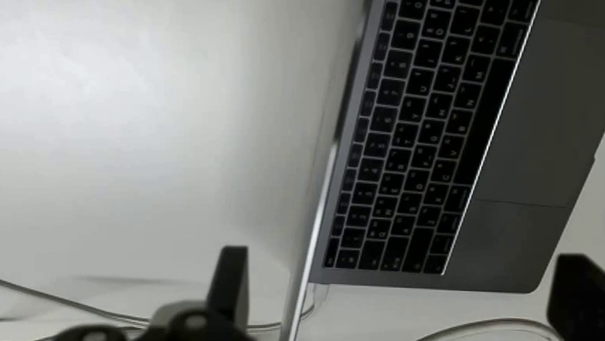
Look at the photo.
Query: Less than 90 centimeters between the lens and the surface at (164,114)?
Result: yes
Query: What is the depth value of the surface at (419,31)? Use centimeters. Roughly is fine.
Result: Roughly 38 centimeters from the viewpoint.
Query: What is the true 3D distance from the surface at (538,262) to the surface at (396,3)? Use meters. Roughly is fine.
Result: Roughly 0.26 meters.
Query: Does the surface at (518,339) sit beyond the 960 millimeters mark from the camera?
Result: no
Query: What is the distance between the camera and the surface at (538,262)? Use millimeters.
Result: Estimated at 484 millimeters.
